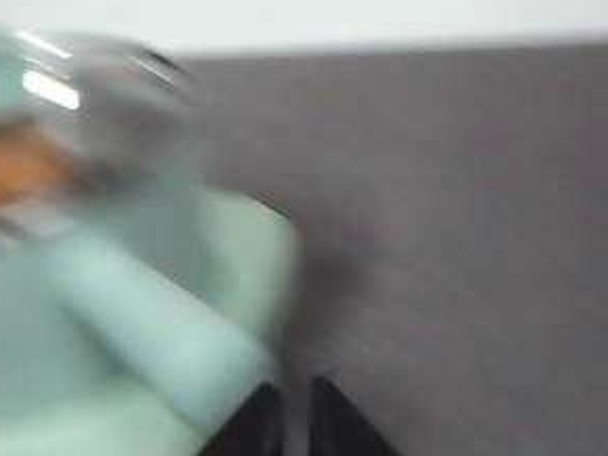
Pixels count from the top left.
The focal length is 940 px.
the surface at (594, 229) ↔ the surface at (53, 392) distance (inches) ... 11.3
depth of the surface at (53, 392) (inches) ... 13.3
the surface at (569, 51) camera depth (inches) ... 26.4
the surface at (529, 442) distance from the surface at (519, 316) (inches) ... 3.0
